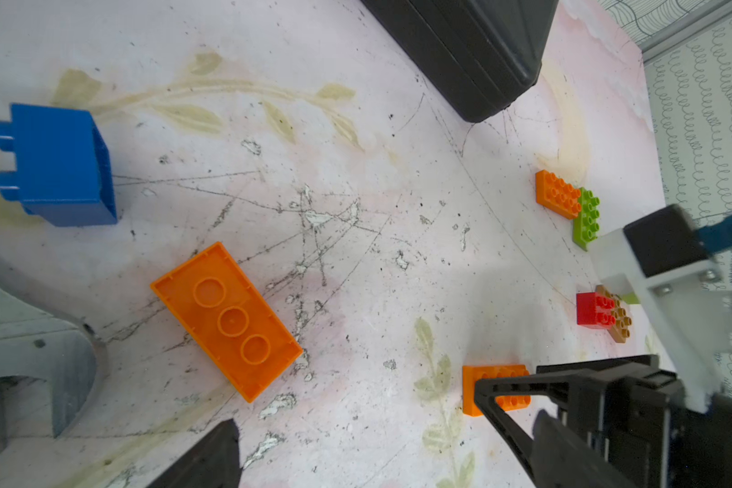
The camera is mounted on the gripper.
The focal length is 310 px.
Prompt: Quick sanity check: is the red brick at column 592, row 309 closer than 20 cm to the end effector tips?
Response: No.

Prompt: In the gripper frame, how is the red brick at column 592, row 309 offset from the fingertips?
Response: Right by 21.3 cm, down by 9.4 cm, forward by 20.1 cm.

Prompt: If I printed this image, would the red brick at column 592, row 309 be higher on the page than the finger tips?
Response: Yes.

